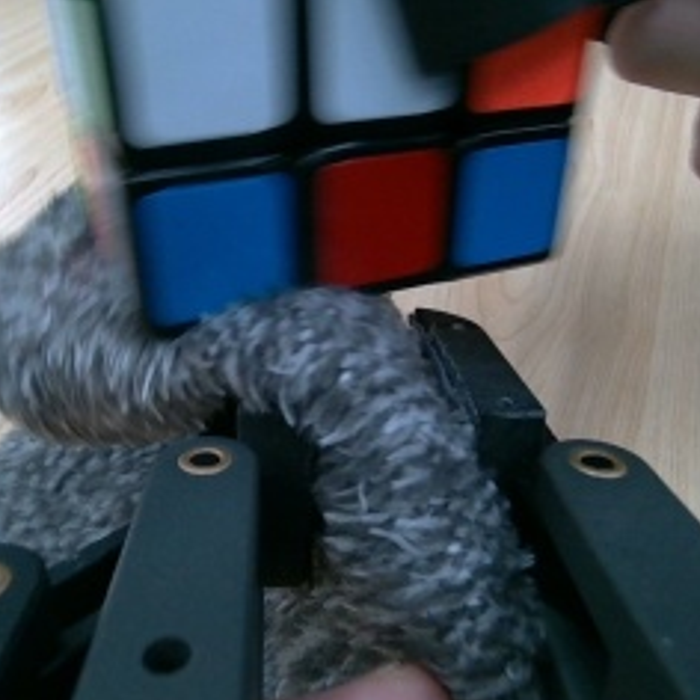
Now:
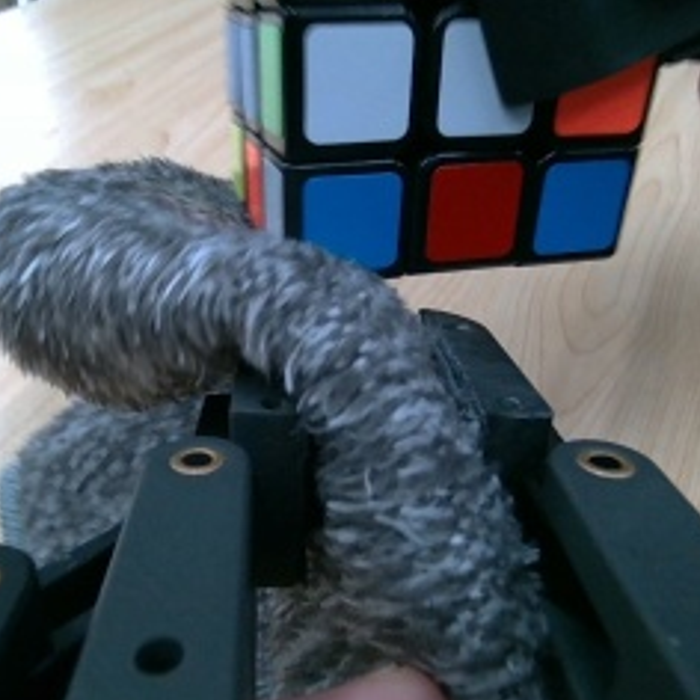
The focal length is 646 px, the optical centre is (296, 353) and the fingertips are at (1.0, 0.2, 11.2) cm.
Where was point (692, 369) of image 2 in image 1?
[607, 349]
